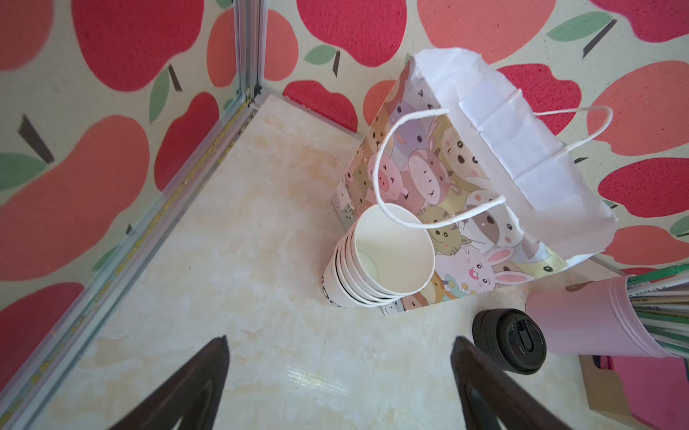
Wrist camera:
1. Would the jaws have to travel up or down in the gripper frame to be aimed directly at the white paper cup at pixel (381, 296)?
down
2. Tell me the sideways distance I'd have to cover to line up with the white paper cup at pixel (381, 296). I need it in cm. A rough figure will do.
right by 4 centimetres
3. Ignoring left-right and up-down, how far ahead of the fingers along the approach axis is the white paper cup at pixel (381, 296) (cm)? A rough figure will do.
11 centimetres
